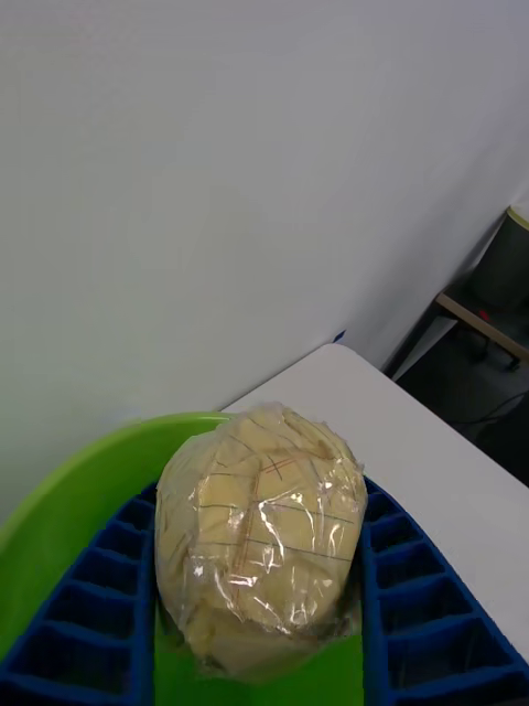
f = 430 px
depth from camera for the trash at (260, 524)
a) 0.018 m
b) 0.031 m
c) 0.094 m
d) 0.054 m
c) 0.094 m
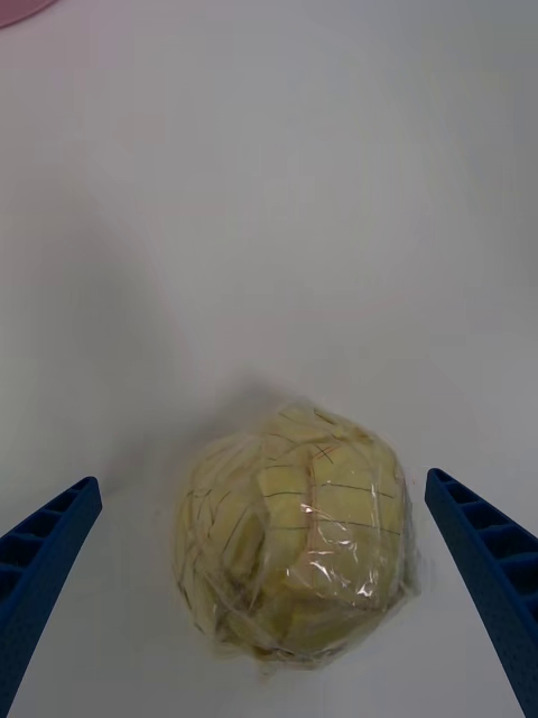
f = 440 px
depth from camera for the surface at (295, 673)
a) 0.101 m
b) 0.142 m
b) 0.142 m
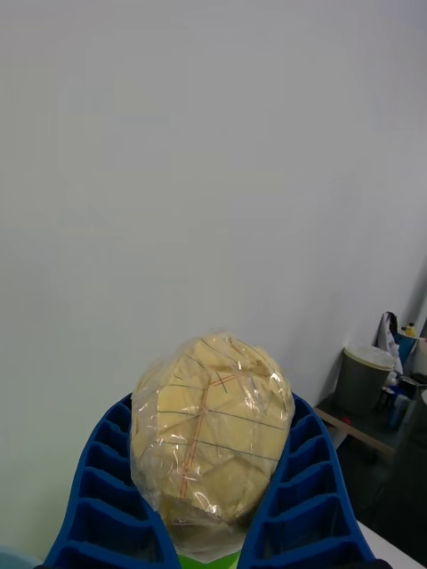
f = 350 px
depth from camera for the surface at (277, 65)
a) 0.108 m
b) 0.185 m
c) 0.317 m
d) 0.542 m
d) 0.542 m
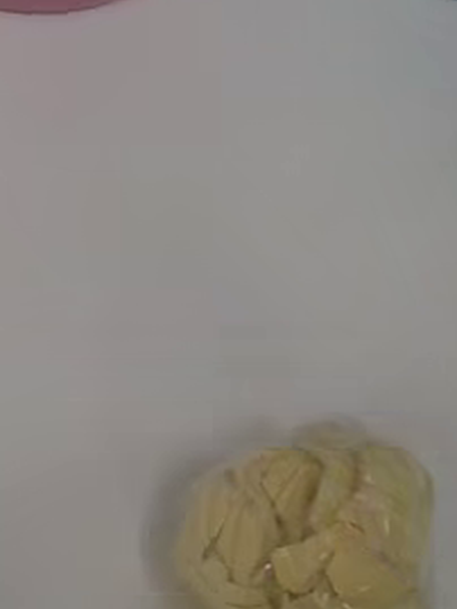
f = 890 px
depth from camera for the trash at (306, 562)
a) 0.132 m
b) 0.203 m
b) 0.203 m
